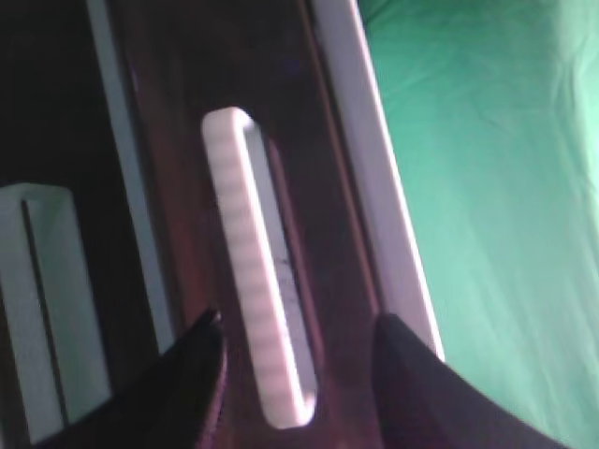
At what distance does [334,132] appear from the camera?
0.174 metres

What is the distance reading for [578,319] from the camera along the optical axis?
0.357 m

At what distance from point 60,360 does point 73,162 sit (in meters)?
0.083

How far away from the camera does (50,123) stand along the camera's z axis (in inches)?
8.12

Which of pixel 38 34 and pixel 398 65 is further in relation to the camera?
pixel 398 65

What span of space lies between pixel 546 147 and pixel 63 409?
0.354 m

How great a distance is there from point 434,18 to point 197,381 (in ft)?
1.201

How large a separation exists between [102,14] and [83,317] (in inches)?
5.01

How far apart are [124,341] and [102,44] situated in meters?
0.126

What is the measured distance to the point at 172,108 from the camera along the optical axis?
0.626 ft

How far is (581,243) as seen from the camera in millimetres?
353

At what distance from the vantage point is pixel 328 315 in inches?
6.72

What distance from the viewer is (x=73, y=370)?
0.182 m

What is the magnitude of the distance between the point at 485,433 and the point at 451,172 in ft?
1.056

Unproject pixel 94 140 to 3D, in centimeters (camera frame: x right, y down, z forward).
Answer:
(-9.1, -2.9, 20.3)

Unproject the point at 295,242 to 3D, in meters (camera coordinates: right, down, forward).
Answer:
(-0.002, 0.013, 0.174)

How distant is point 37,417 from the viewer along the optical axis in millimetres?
170

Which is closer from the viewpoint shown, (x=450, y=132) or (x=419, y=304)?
(x=419, y=304)

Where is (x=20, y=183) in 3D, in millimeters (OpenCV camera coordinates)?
(-114, -10, 188)

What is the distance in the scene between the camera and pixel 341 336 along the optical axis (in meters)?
0.170

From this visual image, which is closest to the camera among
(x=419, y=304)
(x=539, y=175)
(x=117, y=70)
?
(x=419, y=304)

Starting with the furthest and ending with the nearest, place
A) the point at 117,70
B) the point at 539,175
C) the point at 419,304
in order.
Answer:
the point at 539,175, the point at 117,70, the point at 419,304

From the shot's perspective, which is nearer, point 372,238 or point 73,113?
point 372,238
